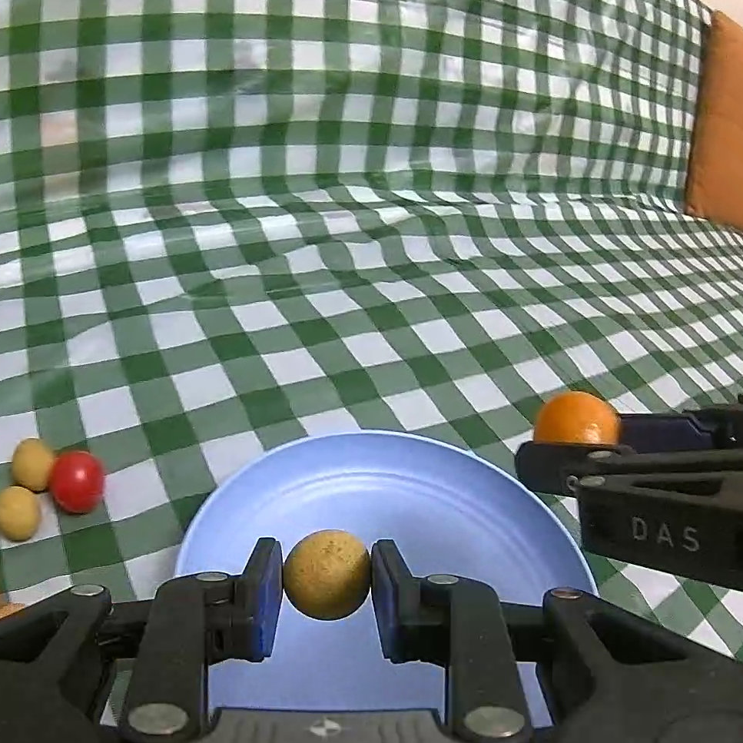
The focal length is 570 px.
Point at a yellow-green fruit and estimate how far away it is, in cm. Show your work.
Position in the image: (326, 575)
Edges: (326, 530), (326, 619)
Size in pixels = 619 - 530 = 89 px
Physical size ≈ 2.2 cm
Distance from the camera = focal length * physical size / size in pixels = 570 * 2.2 / 89 = 14.1 cm
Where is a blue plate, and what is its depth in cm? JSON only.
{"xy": [453, 513], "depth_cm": 30.3}
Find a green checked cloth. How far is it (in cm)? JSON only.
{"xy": [176, 190], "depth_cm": 51.1}
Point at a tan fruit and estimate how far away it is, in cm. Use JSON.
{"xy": [31, 458], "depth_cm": 27.1}
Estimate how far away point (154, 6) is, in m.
0.396
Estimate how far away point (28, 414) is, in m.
0.308
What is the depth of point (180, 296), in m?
0.405
